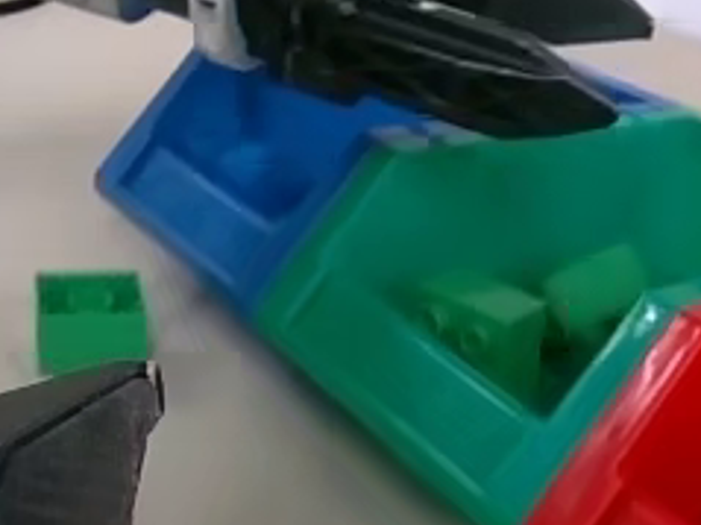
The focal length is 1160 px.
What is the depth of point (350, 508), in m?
0.304
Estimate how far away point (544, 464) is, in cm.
26.5
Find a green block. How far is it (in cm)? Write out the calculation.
Location: (95, 321)
Endpoints: (36, 324), (148, 324)
Size in pixels = 148 − 36 = 112 px
True size ≈ 3.1 cm
Depth = focal length × true size / size in pixels = 1160 × 3.1 / 112 = 32.1 cm
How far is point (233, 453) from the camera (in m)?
0.321
